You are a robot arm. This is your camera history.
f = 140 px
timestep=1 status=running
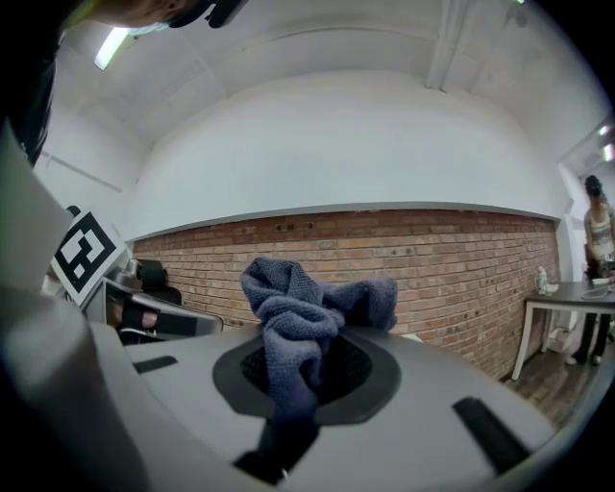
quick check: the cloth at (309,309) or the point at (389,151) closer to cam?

the cloth at (309,309)

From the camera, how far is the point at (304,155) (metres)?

about 0.767 m

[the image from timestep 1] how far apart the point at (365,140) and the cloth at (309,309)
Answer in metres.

about 0.977 m

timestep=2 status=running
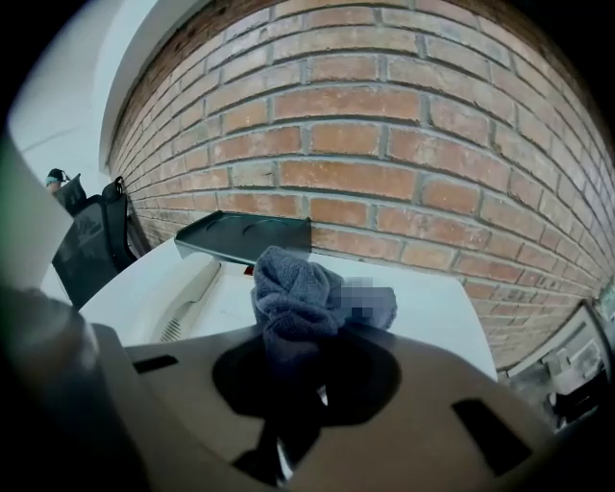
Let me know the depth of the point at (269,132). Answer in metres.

about 0.212 m

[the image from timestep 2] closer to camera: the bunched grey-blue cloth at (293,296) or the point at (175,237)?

the bunched grey-blue cloth at (293,296)

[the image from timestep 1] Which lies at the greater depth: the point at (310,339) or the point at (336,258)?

the point at (336,258)

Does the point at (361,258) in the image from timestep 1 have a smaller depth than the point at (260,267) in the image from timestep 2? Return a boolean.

false

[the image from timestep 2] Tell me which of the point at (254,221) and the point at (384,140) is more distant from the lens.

the point at (254,221)

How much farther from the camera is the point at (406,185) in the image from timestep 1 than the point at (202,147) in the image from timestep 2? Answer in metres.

0.363 m

